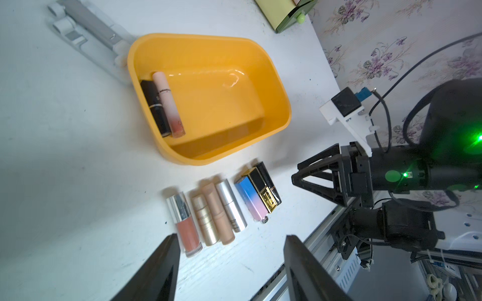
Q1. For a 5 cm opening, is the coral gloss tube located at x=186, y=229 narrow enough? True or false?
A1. True

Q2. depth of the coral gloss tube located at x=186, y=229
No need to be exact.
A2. 21 cm

